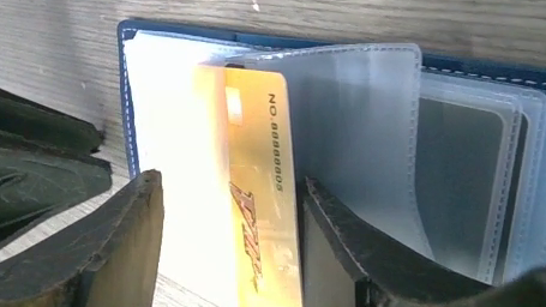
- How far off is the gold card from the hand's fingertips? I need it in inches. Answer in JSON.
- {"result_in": 0.6}
